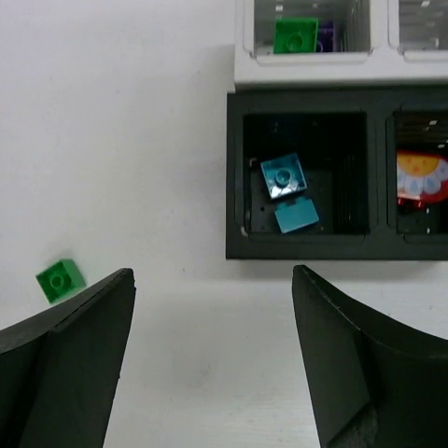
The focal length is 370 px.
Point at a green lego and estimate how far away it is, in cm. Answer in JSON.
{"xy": [295, 36], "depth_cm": 27.1}
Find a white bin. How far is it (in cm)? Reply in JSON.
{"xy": [390, 41], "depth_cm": 22.5}
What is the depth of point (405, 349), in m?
0.066
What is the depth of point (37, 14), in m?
0.395
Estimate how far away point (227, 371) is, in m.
0.345
